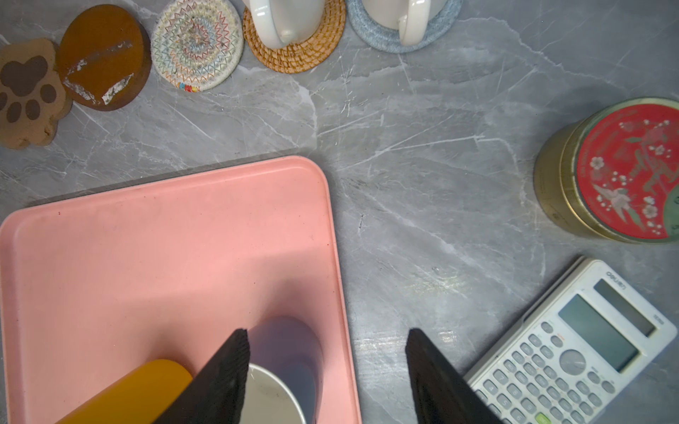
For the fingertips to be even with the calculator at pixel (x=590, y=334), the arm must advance 6.2 cm.
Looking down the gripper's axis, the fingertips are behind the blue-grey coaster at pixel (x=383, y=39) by 20.9 cm.
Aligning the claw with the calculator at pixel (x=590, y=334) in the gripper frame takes 20.8 cm right and 8.4 cm down.
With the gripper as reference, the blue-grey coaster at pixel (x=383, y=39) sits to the right.
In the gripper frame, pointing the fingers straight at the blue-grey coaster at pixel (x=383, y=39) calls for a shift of 5.3 cm right and 11.8 cm up.
